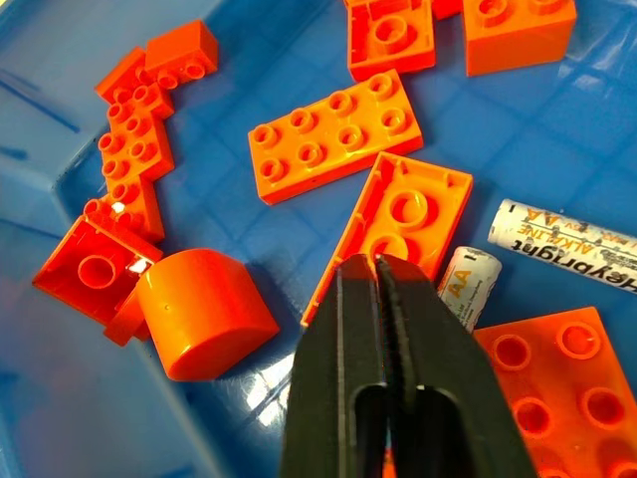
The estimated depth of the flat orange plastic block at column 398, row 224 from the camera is 12.2 cm.
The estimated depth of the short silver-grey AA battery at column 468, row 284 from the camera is 11.1 cm.
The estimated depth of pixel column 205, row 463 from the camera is 12.2 cm.
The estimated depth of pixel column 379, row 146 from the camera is 13.6 cm.
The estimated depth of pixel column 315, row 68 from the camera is 17.0 cm.
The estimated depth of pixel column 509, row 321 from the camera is 11.2 cm.
